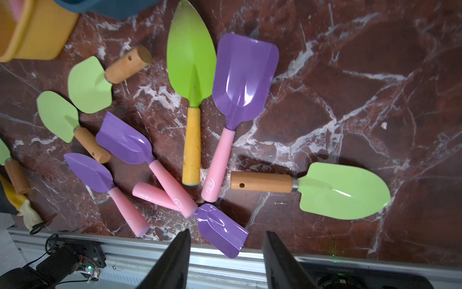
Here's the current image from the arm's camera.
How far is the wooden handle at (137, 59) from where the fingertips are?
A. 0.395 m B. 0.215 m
B.
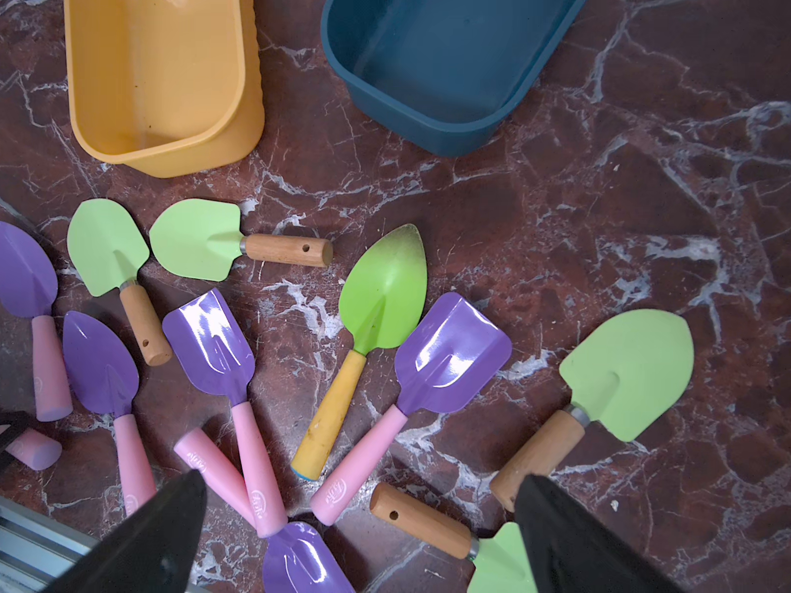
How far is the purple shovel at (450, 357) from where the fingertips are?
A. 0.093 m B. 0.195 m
B.
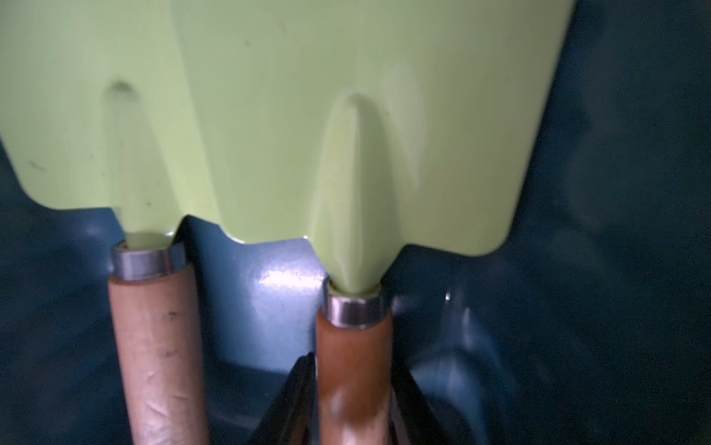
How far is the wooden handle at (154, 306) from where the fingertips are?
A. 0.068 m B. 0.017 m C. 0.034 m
A.
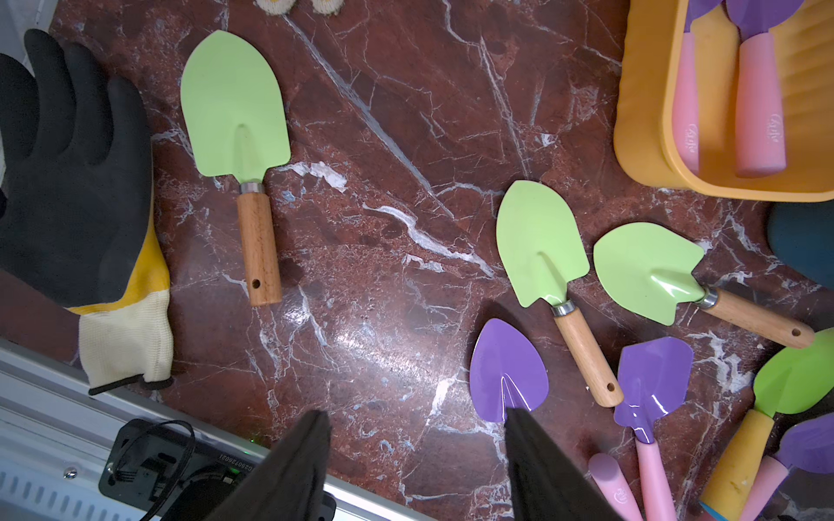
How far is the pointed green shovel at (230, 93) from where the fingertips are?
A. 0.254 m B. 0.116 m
A.
